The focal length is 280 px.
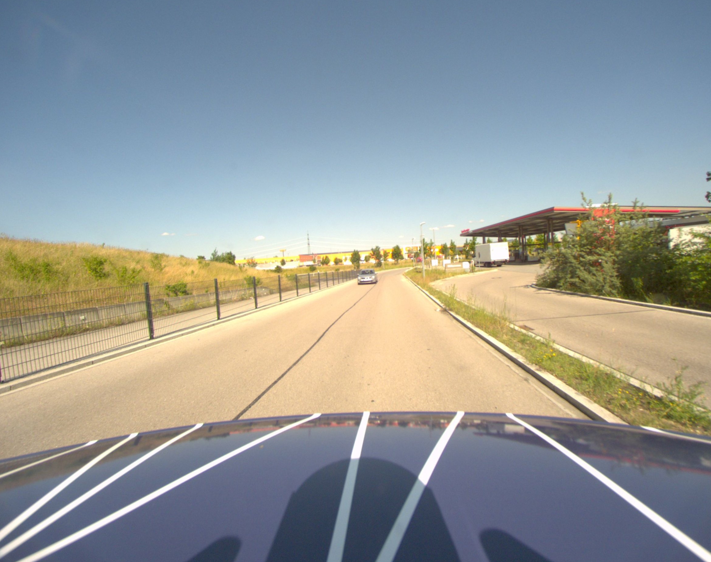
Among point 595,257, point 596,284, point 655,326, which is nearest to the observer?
point 655,326

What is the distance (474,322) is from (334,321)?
4.23 m

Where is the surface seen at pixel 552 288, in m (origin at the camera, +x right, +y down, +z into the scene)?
(9.07, 0.30, 12.32)

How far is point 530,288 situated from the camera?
45.0 feet

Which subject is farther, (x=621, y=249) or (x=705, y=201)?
(x=621, y=249)

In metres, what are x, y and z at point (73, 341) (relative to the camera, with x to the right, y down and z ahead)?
(-8.44, 1.81, 8.84)

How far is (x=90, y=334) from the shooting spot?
32.0 feet

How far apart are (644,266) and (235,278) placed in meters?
29.0

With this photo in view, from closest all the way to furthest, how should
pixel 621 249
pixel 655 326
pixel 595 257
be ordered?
1. pixel 655 326
2. pixel 621 249
3. pixel 595 257

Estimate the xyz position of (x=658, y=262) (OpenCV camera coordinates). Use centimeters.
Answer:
(1060, -67, 920)

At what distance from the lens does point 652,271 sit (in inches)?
348

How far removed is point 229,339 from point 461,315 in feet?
21.2

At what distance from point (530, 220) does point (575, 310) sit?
3556 cm

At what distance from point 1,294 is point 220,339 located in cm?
1214

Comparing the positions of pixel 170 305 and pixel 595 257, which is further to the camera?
pixel 170 305

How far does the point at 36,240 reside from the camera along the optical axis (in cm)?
2183

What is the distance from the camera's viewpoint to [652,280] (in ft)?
29.2

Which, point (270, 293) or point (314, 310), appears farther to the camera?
point (270, 293)

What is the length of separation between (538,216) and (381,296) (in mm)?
29418

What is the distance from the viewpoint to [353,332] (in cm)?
749

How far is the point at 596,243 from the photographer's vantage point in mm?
10031

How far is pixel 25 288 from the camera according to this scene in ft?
42.8

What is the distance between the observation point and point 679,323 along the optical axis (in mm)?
5745
